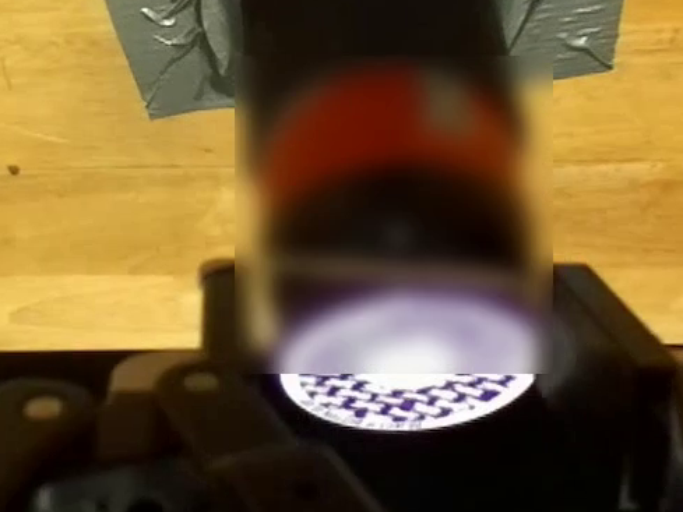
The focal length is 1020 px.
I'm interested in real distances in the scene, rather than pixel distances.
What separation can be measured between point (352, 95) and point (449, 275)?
5.7cm

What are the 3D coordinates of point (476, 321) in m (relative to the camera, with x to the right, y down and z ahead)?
(0.030, 0.015, 0.244)

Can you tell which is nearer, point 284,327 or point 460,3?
point 284,327

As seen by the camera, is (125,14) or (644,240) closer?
(125,14)

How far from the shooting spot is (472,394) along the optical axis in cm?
27.3

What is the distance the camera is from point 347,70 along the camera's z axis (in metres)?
0.271

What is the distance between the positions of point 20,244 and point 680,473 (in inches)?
14.47

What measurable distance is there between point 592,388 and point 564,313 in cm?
1.4

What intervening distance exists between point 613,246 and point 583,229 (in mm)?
21

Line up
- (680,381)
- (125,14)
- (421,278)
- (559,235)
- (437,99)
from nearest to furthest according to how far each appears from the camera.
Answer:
(680,381) < (421,278) < (437,99) < (125,14) < (559,235)

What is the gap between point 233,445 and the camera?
108mm

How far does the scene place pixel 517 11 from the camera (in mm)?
341

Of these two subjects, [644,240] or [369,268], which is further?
[644,240]

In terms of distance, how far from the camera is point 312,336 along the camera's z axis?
24.5 cm

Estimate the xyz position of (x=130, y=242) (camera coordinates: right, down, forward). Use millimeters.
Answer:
(-93, -6, 442)

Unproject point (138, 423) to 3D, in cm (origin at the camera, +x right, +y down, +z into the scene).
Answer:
(-2.4, 2.0, 12.2)

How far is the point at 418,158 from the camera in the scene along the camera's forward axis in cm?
25.7

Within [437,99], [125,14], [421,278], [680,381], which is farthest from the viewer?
[125,14]

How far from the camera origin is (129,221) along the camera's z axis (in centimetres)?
42.8

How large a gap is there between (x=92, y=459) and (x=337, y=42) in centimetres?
18.0

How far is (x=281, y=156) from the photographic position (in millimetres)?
271

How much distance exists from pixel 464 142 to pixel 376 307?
5.2 cm

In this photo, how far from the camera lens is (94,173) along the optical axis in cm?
40.0
